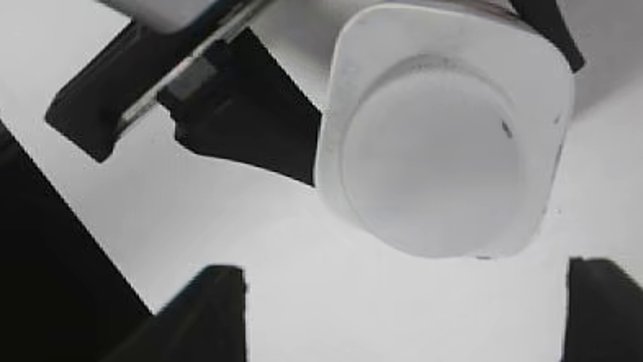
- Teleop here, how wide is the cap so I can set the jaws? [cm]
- Approx. 5.9 cm.
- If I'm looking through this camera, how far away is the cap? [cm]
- Approx. 16.9 cm.
